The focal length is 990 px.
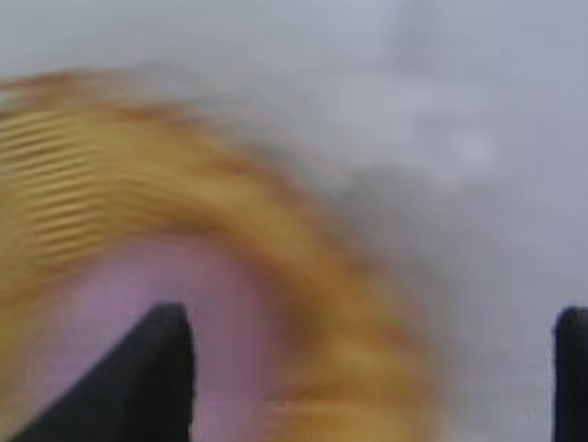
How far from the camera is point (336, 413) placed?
27.6 centimetres

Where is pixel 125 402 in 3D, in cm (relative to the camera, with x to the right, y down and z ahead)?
(-1.6, 1.7, 9.8)

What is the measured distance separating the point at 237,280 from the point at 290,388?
32 mm

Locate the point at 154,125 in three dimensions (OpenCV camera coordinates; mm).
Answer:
(-42, -29, 304)

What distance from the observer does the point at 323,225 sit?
29.3 cm

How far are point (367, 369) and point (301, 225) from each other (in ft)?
0.145

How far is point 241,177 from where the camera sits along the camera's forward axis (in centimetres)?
29.4

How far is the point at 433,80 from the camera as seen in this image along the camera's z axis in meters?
0.289

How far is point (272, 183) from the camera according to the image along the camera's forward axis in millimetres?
296

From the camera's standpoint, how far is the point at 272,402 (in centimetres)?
27.7

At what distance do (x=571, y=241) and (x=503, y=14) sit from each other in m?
0.069

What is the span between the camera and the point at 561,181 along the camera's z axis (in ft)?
0.923

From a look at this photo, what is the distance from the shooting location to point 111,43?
31.3 centimetres

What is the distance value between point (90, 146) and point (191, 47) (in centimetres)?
4.2

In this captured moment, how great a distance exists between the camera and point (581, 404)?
108 mm

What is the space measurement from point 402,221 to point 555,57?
66 mm

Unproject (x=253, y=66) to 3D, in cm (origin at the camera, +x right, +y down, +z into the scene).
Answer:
(-1.3, -4.7, 30.2)

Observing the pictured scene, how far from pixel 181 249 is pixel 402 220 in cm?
6.4
